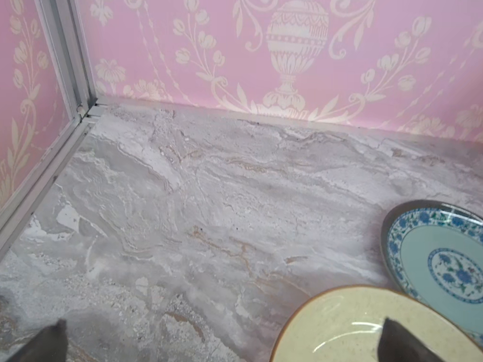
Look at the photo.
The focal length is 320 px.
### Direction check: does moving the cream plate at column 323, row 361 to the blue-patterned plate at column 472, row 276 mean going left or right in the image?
Right

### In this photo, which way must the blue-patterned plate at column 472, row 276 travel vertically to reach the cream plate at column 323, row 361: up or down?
Down

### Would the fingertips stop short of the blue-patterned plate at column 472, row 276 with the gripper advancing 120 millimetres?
Yes

